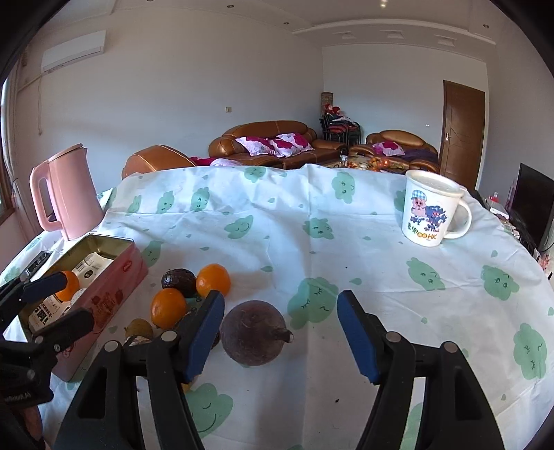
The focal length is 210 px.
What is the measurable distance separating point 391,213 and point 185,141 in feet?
8.687

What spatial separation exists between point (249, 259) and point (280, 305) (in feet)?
0.275

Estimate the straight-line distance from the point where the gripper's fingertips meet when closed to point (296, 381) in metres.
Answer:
0.070

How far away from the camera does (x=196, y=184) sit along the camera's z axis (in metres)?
0.418

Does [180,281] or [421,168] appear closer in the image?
[180,281]

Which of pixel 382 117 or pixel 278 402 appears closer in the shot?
pixel 278 402

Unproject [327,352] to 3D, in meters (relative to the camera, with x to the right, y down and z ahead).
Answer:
(0.038, 0.091, 0.150)

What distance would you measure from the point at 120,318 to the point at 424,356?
0.263 metres

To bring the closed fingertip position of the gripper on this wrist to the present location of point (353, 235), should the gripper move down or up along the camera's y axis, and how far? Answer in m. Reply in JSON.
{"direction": "up", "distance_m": 0.040}

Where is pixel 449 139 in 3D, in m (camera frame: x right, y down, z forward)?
(3.089, -1.797, 2.613)

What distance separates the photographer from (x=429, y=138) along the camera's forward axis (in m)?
2.872

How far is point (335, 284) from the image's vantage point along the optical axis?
0.708 ft

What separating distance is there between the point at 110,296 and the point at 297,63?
444.8 centimetres

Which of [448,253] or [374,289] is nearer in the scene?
[374,289]

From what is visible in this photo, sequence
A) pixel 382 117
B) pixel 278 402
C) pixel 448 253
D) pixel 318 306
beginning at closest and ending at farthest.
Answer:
pixel 278 402, pixel 318 306, pixel 448 253, pixel 382 117

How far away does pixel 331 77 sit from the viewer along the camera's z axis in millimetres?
3518

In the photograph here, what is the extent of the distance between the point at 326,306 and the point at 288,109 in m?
3.934

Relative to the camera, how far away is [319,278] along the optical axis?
0.718ft

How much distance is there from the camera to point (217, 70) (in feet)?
6.985

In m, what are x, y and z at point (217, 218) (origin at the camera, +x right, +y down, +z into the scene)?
(-0.109, -0.035, 0.363)

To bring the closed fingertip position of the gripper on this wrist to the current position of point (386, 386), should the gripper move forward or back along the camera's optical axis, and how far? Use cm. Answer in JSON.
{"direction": "back", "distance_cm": 8.3}

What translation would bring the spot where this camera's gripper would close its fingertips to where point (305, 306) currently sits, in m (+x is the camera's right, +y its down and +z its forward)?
(0.022, 0.026, 0.058)

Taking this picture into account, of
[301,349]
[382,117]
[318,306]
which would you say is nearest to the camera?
[301,349]

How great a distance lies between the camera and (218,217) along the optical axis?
366 millimetres

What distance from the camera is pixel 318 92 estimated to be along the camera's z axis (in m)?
3.699

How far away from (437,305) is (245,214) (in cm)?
31.8

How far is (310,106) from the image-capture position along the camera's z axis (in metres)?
3.668
